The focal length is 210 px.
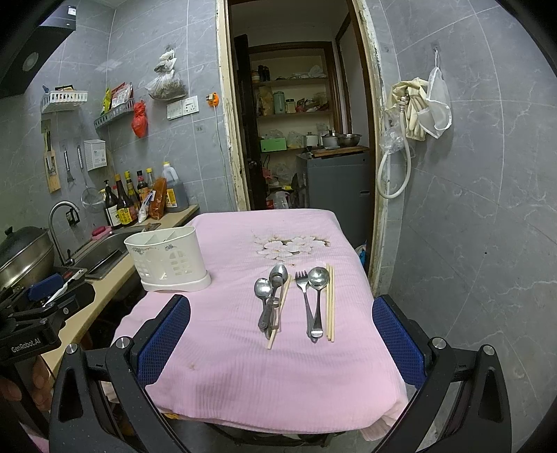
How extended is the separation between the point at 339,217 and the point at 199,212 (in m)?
0.920

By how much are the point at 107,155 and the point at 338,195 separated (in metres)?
1.478

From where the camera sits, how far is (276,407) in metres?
0.184

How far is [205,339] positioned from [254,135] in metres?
1.739

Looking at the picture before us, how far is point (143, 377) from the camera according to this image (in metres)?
0.054

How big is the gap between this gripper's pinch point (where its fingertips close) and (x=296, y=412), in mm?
170

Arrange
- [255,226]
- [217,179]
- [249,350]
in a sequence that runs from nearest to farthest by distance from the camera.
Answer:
1. [249,350]
2. [255,226]
3. [217,179]

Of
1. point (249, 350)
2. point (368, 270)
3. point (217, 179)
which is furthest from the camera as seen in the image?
point (368, 270)

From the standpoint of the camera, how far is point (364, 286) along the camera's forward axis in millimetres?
388

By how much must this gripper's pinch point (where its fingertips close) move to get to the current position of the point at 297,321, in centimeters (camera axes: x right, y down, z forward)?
(2.7, 10.4, 20.0)

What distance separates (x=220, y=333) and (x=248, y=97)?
1.804 meters

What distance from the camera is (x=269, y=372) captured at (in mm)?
226

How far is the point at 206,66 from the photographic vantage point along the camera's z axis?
0.732 metres

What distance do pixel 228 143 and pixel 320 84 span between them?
1.662 metres

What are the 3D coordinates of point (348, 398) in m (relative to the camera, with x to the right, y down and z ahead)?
(0.080, 0.191, 0.187)

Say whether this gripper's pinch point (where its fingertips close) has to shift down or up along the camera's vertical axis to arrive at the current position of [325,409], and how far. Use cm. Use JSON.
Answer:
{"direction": "down", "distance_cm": 16.1}

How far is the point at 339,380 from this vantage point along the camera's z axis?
212mm

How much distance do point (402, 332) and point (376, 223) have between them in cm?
113.4

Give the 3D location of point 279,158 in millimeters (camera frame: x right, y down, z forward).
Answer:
(-2, -789, 2123)

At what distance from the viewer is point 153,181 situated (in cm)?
96.1

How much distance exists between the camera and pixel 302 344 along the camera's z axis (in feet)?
0.939

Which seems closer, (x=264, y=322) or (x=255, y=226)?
(x=264, y=322)

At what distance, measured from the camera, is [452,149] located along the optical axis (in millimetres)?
515

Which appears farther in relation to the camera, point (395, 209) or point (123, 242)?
point (395, 209)

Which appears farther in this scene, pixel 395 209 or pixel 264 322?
pixel 395 209

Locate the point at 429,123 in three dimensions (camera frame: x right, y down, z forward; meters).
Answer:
(0.518, -0.387, 0.533)

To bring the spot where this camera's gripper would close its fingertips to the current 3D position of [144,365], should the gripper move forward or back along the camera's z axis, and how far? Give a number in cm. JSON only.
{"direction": "back", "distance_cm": 7.2}
